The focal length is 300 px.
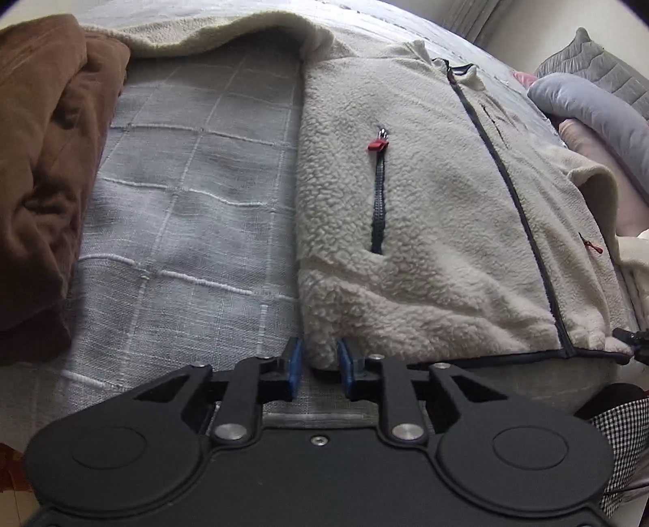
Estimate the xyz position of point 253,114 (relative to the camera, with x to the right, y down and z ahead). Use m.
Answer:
(-0.058, -0.144, 0.242)

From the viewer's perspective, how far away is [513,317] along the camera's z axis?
0.203m

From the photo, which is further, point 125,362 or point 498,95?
point 498,95

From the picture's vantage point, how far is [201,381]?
83 mm

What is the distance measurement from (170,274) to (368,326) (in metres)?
0.113

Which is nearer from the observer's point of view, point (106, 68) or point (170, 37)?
point (106, 68)

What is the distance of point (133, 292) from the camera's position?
14.0 cm

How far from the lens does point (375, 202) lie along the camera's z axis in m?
0.208

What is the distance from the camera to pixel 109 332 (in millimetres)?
126

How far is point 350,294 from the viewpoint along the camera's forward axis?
166 millimetres

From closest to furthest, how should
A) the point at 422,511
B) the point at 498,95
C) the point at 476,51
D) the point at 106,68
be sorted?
the point at 422,511
the point at 106,68
the point at 498,95
the point at 476,51

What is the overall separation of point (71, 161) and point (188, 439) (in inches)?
5.78

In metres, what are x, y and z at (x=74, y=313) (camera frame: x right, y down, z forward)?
(-0.131, 0.022, 0.122)

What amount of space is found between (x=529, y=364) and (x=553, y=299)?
0.092 metres

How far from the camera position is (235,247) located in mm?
178

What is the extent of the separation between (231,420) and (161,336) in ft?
0.308

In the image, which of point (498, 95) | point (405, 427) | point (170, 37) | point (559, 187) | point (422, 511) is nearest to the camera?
point (422, 511)

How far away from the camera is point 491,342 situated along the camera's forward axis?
182 millimetres

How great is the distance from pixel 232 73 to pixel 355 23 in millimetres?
497

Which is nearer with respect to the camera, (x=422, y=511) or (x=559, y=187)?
(x=422, y=511)

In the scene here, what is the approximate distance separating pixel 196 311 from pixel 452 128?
0.363 meters

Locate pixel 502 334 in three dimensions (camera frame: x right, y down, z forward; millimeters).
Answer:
(139, 46, 192)

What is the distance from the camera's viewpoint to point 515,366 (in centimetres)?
19.3
